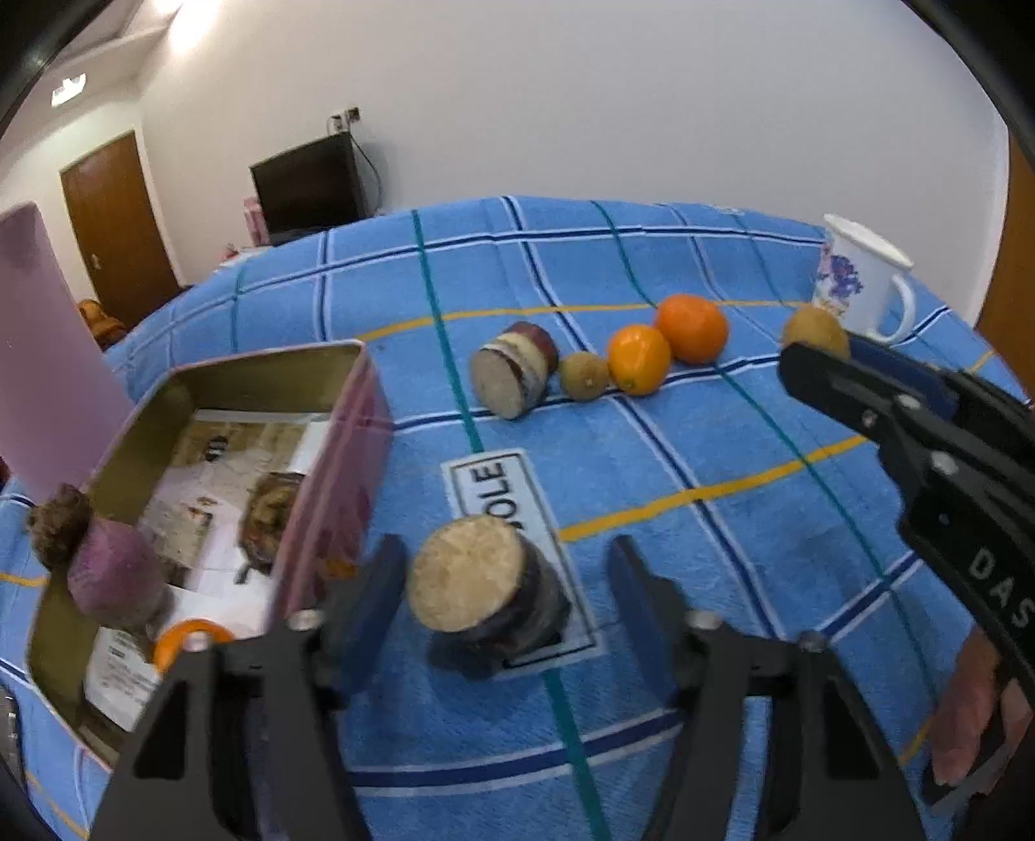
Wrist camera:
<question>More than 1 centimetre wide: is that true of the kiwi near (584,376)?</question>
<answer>Yep</answer>
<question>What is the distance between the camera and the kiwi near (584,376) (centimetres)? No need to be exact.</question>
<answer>19 centimetres</answer>
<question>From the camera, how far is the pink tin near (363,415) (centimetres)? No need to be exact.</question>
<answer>15 centimetres</answer>
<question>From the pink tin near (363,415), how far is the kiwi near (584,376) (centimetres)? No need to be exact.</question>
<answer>10 centimetres</answer>
